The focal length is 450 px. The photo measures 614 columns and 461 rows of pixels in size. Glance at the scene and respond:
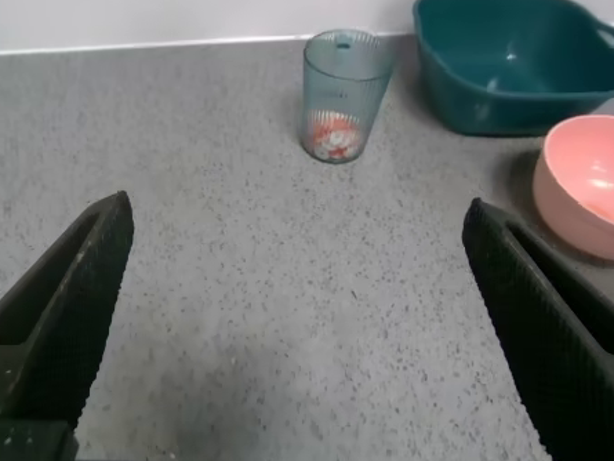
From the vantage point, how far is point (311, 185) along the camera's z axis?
45.9 cm

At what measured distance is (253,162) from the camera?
47.2 cm

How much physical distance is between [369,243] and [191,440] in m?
0.23

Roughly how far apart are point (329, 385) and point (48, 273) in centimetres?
28.4

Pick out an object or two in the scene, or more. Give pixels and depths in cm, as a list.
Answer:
- dark teal square basin (522, 58): 60.0 cm
- translucent teal ribbed cup (345, 95): 40.3 cm

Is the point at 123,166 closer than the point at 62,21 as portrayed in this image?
Yes

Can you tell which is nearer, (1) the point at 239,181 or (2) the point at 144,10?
(1) the point at 239,181

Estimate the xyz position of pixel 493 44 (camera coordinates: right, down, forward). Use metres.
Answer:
(0.238, -0.239, 0.600)

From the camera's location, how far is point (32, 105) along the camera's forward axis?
0.49 meters

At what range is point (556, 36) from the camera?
0.57 m

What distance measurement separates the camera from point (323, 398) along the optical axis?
333mm

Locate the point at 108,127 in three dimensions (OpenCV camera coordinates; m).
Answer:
(-0.225, -0.117, 0.482)

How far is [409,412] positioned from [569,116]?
348 millimetres

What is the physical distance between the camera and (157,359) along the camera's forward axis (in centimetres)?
33.4

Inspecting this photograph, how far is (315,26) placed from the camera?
24.49 inches

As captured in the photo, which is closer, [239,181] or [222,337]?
[222,337]

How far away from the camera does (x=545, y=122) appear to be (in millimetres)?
493

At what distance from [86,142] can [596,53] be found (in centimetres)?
57.3
